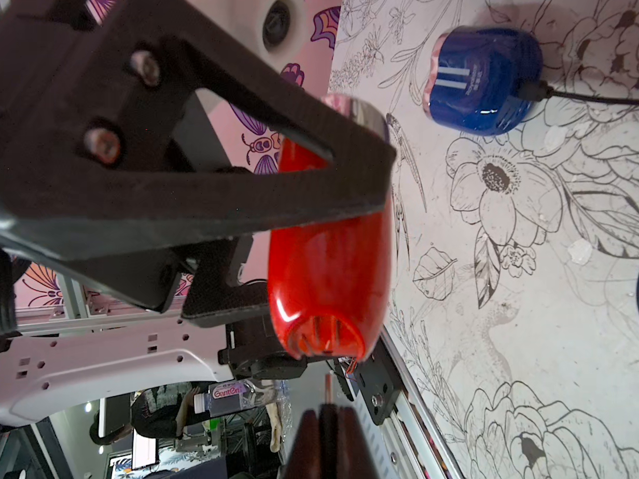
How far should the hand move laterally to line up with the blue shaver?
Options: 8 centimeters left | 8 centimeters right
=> 8 centimeters right
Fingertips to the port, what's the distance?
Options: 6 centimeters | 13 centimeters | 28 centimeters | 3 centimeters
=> 3 centimeters
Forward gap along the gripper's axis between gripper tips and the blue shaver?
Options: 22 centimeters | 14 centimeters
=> 14 centimeters
